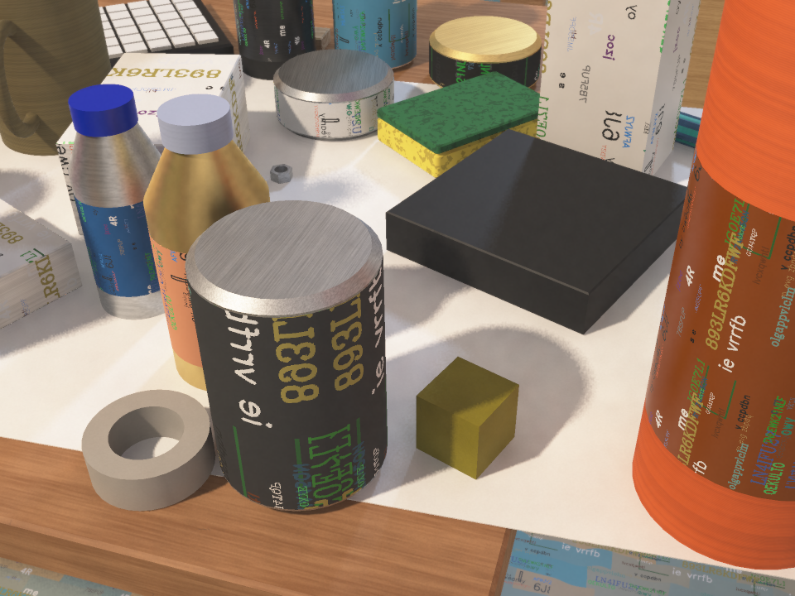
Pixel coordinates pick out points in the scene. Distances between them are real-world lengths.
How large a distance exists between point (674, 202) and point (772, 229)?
254mm

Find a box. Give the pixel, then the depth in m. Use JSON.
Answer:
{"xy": [540, 227], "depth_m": 0.515}

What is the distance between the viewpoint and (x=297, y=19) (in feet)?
2.343

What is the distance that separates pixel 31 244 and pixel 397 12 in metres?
0.347

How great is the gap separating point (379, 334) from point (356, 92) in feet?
1.024

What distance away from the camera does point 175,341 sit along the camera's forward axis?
0.445m

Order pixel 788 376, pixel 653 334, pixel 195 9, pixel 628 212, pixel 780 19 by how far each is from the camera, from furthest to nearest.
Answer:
1. pixel 195 9
2. pixel 628 212
3. pixel 653 334
4. pixel 788 376
5. pixel 780 19

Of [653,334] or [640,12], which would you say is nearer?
[653,334]

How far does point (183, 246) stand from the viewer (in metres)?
0.402

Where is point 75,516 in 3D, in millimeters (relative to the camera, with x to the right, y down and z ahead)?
(-134, 91, 393)

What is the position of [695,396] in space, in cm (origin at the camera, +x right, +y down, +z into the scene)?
(10.7, 3.5, 33.9)

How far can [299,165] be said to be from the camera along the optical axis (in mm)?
627

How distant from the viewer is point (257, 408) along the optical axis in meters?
0.355

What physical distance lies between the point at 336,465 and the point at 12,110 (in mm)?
350

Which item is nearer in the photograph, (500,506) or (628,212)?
(500,506)

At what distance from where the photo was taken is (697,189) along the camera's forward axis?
0.312 m

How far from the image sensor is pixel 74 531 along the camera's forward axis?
38.6 cm

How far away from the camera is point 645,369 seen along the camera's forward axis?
0.461m
